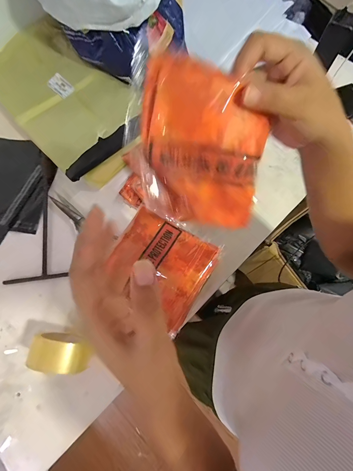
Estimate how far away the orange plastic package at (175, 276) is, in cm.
31.5
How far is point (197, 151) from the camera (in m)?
0.197
